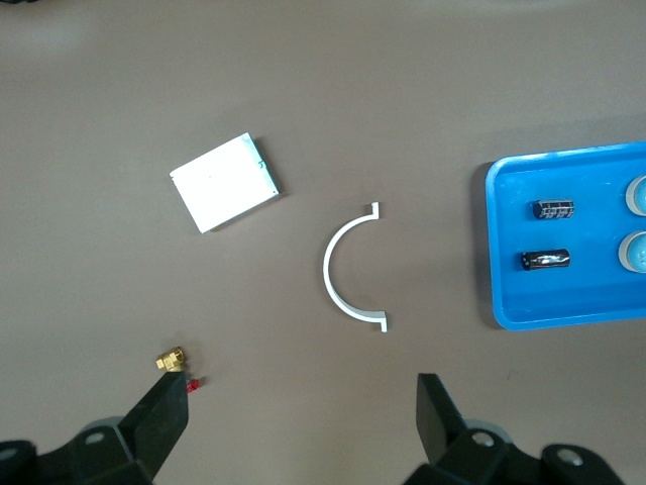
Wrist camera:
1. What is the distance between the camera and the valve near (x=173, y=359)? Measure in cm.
Roughly 62.1 cm
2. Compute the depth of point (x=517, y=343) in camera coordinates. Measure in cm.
Roughly 63.2 cm
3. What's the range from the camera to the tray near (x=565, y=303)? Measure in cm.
Roughly 61.7 cm
